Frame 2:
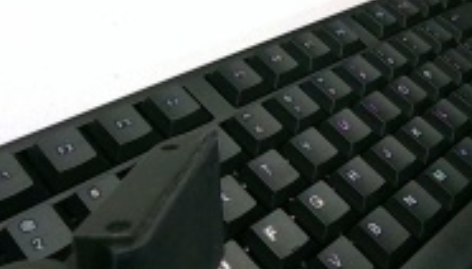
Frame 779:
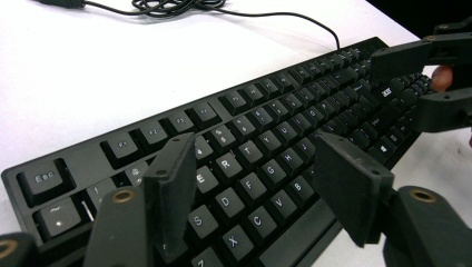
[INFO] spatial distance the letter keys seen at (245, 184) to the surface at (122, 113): 4.0 inches
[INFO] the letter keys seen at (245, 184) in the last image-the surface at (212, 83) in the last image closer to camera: the letter keys seen at (245, 184) in the last image
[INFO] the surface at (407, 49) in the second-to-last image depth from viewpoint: 9.4 inches
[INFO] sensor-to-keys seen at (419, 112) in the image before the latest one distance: 8.6 inches
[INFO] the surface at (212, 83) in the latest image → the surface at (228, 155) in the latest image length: 3.5 inches
